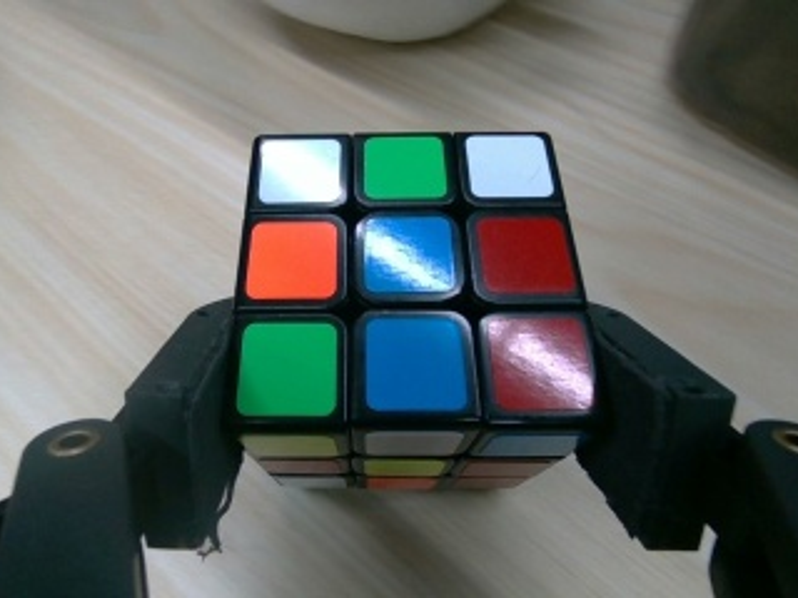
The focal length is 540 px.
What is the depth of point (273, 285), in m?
0.08
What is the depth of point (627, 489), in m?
0.07
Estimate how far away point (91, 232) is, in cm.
17.5
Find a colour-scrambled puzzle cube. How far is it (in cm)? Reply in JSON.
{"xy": [412, 345], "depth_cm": 7.3}
